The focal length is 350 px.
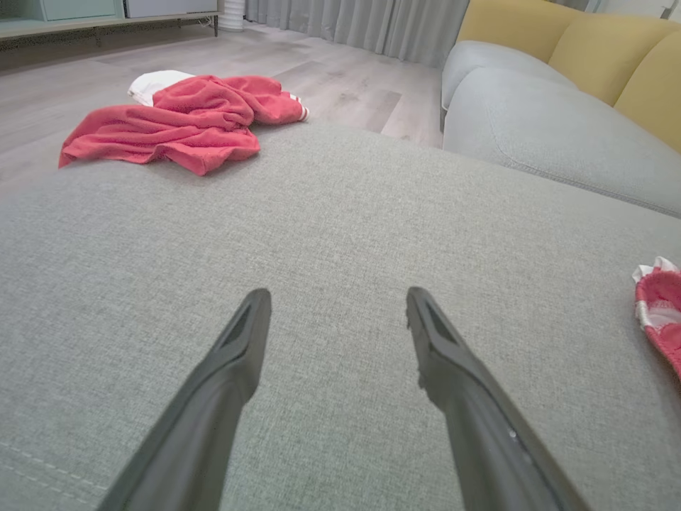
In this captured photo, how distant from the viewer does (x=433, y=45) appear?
322.0cm

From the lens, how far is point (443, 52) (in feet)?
10.612

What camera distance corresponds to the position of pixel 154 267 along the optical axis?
0.681ft

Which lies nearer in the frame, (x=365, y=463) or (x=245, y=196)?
(x=365, y=463)

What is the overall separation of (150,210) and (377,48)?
368.8cm

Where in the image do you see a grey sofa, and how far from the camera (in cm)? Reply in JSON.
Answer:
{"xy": [323, 213], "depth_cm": 27.0}

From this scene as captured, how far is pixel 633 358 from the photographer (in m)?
0.207

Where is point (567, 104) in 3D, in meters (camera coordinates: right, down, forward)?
(0.620, -0.411, 0.947)

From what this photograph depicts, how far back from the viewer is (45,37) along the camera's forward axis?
5.731 ft

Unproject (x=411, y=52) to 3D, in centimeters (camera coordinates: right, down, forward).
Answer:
(66.2, -189.8, 330.0)

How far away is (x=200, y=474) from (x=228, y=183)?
10.22 inches

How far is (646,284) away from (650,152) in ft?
2.248

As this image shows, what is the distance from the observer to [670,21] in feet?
4.208

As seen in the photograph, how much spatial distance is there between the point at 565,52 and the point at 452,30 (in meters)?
1.369

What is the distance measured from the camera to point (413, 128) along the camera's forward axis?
68.07 inches

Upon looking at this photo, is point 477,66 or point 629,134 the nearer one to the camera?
point 629,134

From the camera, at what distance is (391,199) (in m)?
0.303

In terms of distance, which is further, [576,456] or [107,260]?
[107,260]
